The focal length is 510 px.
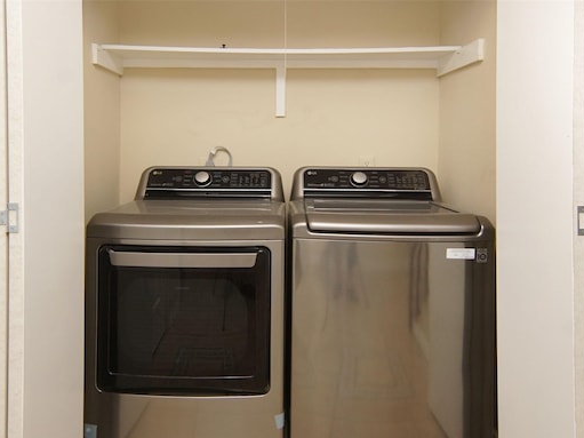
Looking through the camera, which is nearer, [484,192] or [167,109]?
[484,192]

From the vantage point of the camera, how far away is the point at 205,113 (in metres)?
2.34

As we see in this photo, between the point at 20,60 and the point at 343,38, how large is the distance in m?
1.61

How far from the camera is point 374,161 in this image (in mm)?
2378

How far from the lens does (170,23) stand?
232 cm

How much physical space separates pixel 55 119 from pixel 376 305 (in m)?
1.05

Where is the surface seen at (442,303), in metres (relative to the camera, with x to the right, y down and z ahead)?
(0.46, 0.26, 1.60)

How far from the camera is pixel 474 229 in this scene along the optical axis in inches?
63.3

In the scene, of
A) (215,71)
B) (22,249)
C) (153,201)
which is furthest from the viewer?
(215,71)

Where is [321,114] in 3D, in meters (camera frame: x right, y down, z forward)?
(0.14, -0.48, 2.37)

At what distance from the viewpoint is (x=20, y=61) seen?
1.06m

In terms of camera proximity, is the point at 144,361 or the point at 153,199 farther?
the point at 153,199

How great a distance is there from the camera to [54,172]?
123 cm

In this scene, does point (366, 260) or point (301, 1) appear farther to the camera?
point (301, 1)

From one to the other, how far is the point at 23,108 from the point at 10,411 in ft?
2.16

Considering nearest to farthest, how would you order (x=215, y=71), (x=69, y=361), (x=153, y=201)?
(x=69, y=361), (x=153, y=201), (x=215, y=71)

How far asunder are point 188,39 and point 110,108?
49 cm

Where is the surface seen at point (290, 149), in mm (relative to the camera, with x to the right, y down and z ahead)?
(-6, -321, 2365)

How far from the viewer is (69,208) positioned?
132 cm

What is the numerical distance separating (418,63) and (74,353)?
181 cm

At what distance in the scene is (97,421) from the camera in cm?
159

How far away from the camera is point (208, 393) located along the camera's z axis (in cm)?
161

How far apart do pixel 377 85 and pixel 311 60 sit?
33 centimetres
